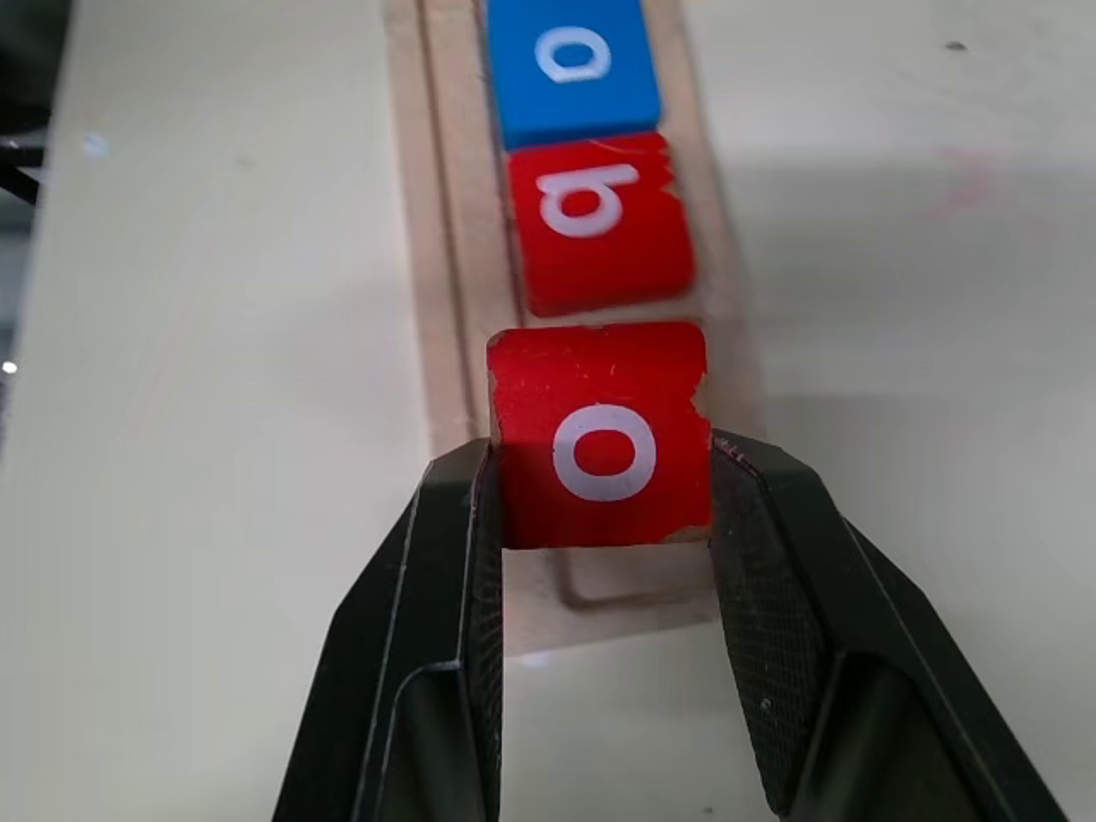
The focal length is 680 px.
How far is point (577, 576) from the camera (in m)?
0.122
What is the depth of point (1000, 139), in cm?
15.0
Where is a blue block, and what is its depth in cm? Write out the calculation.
Position in the image: (572, 67)
Endpoints: (494, 75), (650, 55)
Apparent size = √((650 - 494)² + (75 - 55)²) = 157 px
Real size ≈ 3.2 cm
Distance = focal length × real size / apparent size = 680 × 3.2 / 157 = 13.9 cm
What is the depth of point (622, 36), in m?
0.137
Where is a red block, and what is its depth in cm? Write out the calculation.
Position in the image: (603, 432)
Endpoints: (595, 327), (607, 546)
Apparent size = √((607 - 595)² + (546 - 327)²) = 219 px
Real size ≈ 3.2 cm
Distance = focal length × real size / apparent size = 680 × 3.2 / 219 = 9.9 cm
